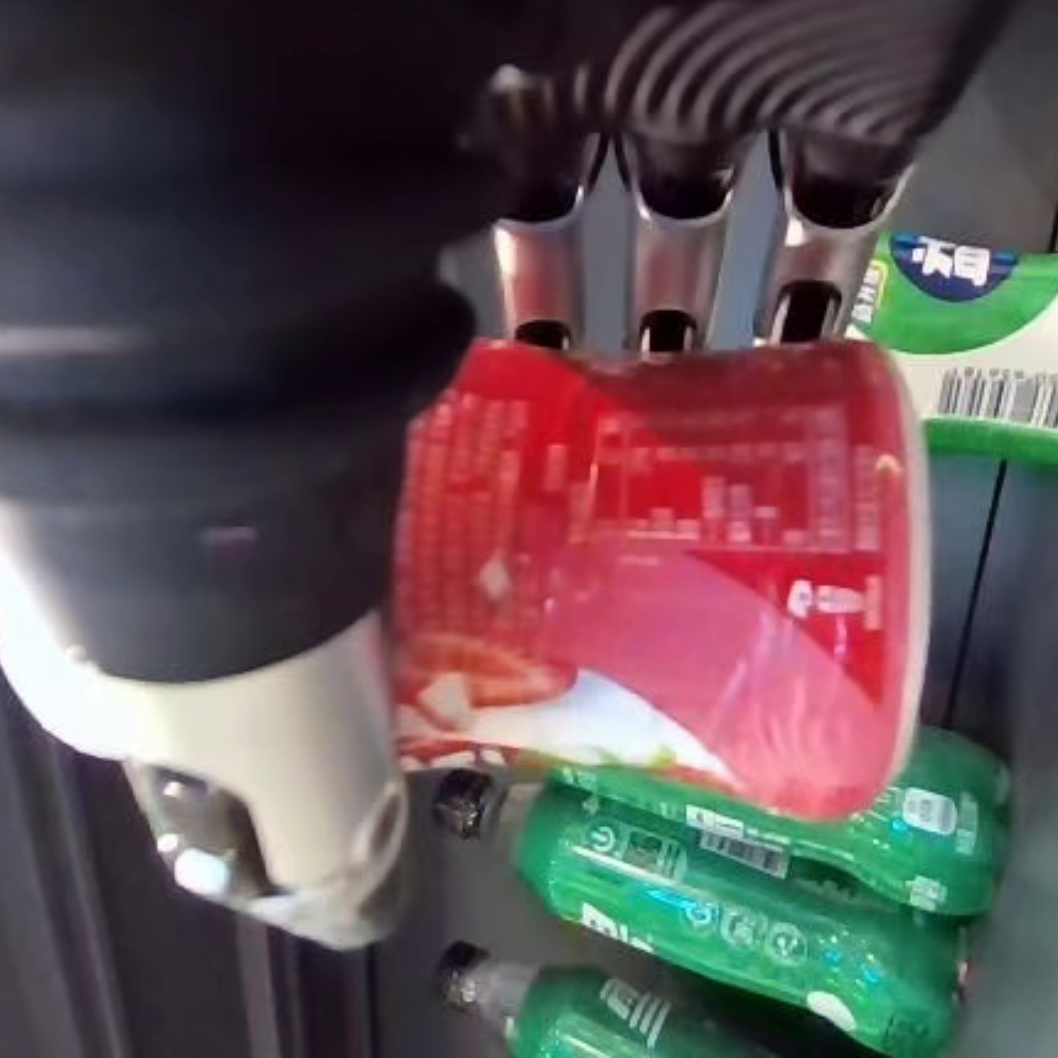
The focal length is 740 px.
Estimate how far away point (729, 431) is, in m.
0.094
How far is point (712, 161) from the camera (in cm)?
10.1
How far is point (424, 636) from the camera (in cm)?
9.5
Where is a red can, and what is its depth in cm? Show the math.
Pixel: (665, 559)
Endpoints: (661, 360), (661, 768)
Apparent size = 768 - 360 = 408 px
Actual size ≈ 5.4 cm
Distance = focal length * actual size / apparent size = 740 * 5.4 / 408 = 9.8 cm
